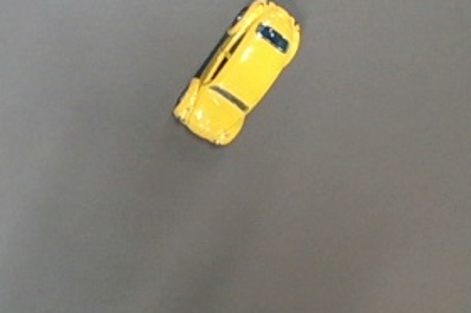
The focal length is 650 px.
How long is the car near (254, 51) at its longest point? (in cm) 11 cm.
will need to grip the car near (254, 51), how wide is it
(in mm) 47 mm.
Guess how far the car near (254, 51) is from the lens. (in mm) 442 mm.
